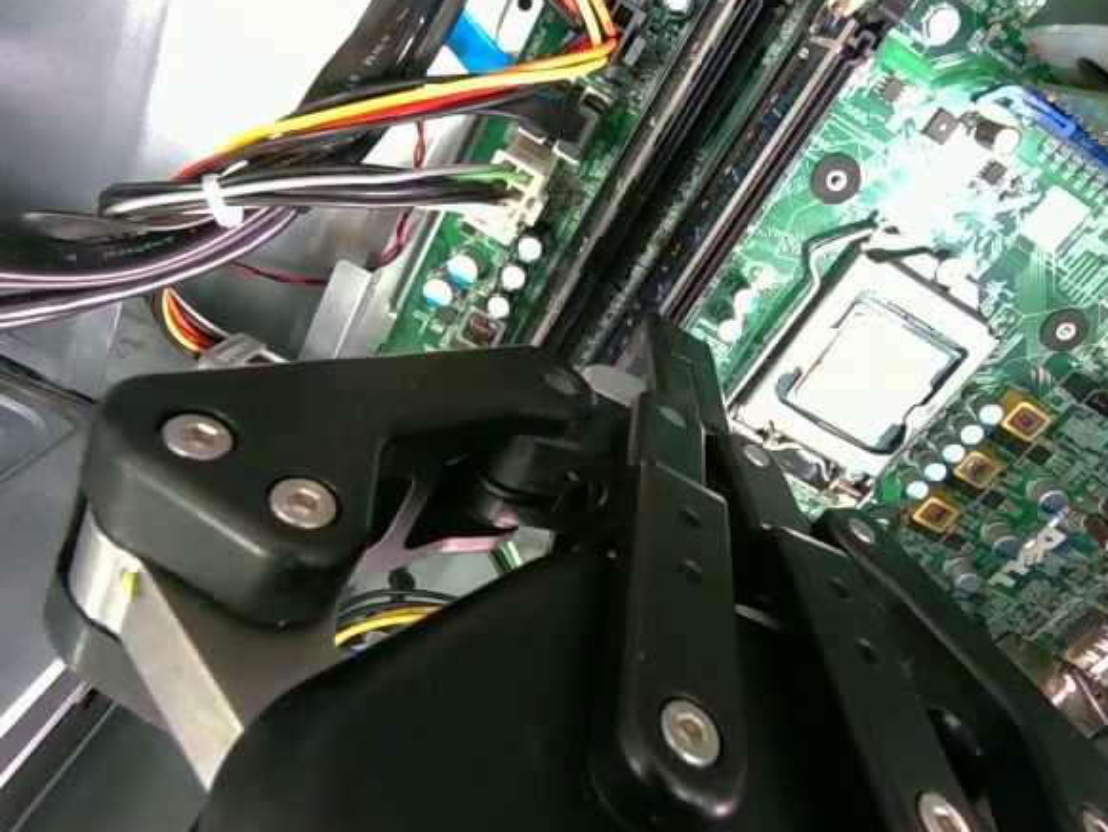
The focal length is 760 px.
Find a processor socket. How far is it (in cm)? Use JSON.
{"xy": [883, 348], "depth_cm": 20.0}
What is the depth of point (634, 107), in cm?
18.0
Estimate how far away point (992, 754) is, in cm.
9.3
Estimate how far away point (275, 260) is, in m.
0.223
